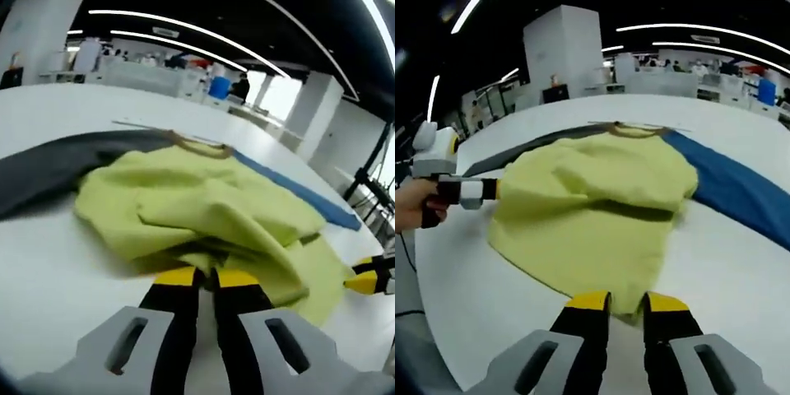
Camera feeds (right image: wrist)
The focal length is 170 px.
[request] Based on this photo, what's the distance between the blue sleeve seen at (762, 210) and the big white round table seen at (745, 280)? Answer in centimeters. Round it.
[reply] 10 cm
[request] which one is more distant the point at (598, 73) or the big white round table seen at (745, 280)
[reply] the point at (598, 73)
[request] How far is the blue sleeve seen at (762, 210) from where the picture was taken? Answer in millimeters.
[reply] 127 mm
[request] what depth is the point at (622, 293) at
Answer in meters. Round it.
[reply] 0.11 m
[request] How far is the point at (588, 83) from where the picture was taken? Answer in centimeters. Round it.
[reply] 239 cm
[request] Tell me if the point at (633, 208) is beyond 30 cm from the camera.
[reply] no
